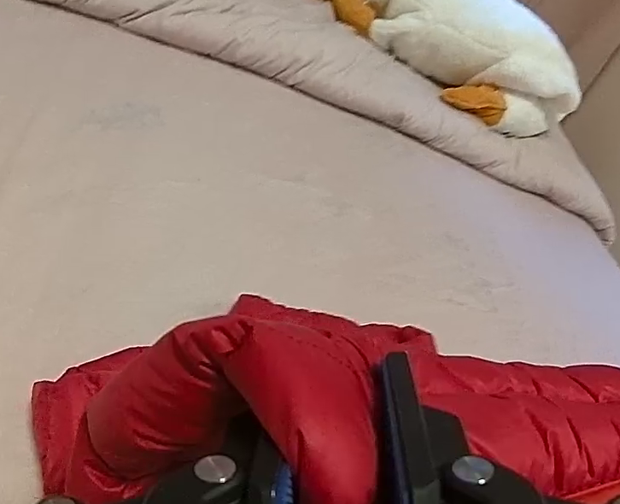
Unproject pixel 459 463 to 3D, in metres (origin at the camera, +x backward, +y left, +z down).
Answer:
(-0.078, -0.024, 0.034)

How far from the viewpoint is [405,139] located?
84.1 centimetres

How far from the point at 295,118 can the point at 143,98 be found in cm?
22.3

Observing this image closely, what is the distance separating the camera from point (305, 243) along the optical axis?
21.35 inches

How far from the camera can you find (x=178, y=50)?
0.71 metres

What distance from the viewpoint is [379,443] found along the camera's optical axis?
89 millimetres

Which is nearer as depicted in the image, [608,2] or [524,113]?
[524,113]

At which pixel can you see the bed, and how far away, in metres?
[92, 225], 0.423 metres

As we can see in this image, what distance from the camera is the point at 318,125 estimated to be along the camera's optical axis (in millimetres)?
738

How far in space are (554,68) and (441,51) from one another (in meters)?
0.23

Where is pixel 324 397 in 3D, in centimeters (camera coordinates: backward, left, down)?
(-9.2, -0.2, 2.6)

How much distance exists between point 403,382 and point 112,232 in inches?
15.04

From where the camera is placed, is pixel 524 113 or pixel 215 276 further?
pixel 524 113

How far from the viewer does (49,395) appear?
0.27 m

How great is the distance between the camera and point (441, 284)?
60.1cm

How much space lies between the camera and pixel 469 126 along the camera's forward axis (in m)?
0.88

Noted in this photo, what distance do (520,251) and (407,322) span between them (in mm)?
327

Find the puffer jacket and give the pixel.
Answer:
(562, 413)

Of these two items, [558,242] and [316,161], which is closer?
[316,161]
